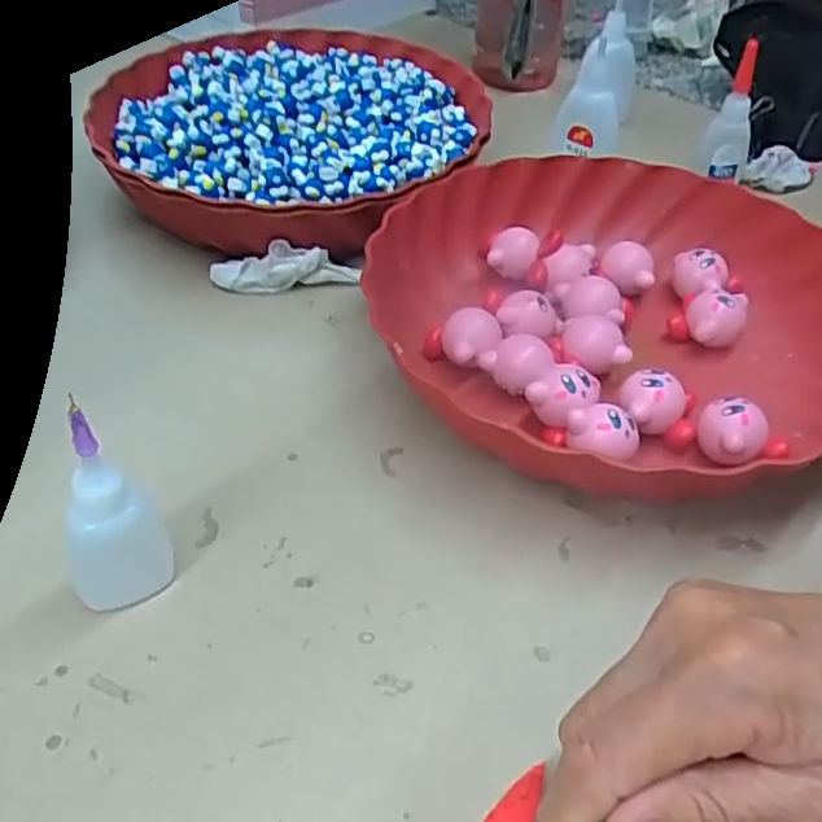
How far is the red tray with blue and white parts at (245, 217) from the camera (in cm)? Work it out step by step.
Edge pixels: (85, 127), (490, 137)
Physical span ~ 26.0 cm
Span in pixels = sqrt((490 - 85)**2 + (137 - 127)**2) = 405 px
Focal length ~ 780 px
Depth = focal length * physical span / span in pixels = 780 * 26.0 / 405 = 50.1 cm
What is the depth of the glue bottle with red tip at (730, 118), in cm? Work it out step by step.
Edge pixels: (749, 39), (724, 180)
Physical span ~ 9.2 cm
Span in pixels = sqrt((749 - 724)**2 + (180 - 39)**2) = 143 px
Depth = focal length * physical span / span in pixels = 780 * 9.2 / 143 = 50.2 cm
